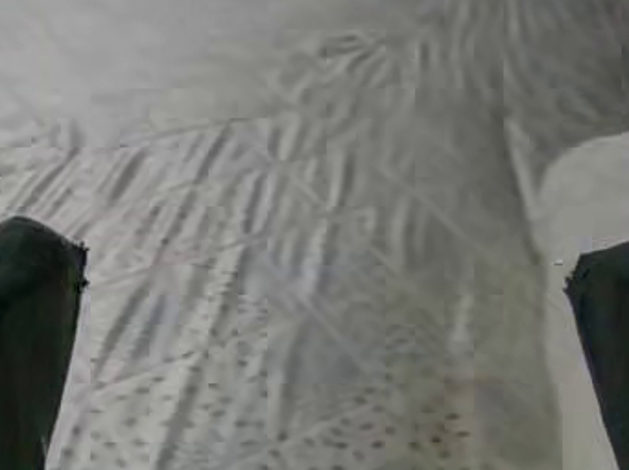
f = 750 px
I'm checking: the spot at 390,270 further than 100 centimetres from the camera? (Y/N)
N

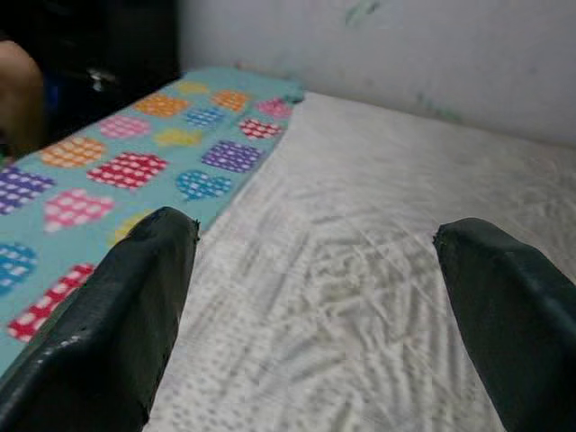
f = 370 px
I'm checking: the spot at 493,325 further than 5 centimetres from the camera? (Y/N)
Y

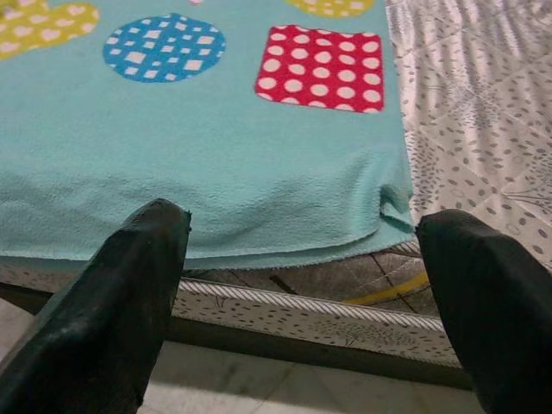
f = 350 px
I'm checking: the spot at 460,184 further than 70 centimetres from the camera? (Y/N)
N

